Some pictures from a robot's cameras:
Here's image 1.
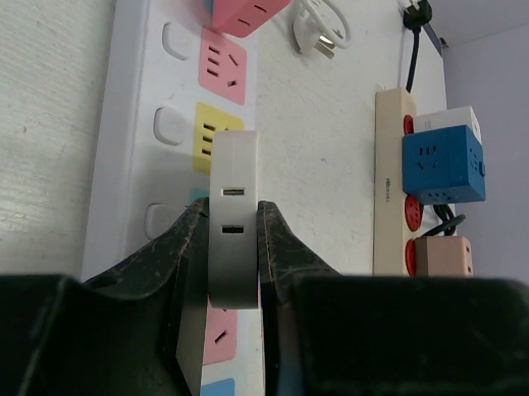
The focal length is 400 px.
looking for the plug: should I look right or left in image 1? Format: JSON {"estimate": "right"}
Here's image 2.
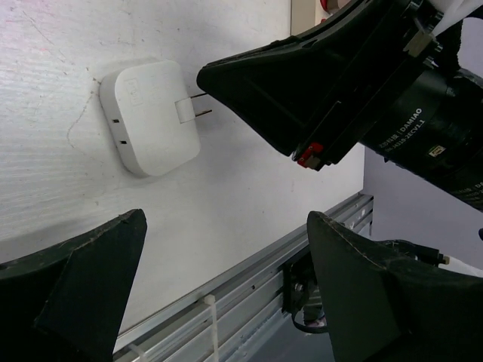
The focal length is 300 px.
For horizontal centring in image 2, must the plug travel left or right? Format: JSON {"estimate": "right"}
